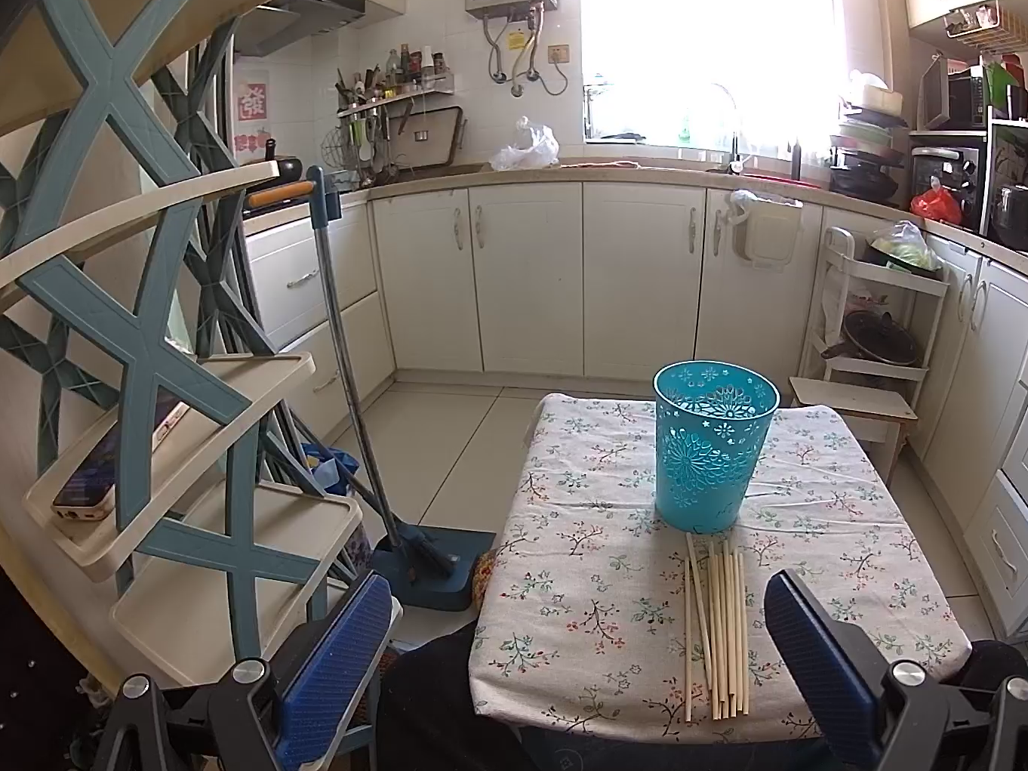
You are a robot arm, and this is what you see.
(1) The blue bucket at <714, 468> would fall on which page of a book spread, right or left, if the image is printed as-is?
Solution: right
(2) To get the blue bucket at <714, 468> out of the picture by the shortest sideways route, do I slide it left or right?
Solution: right
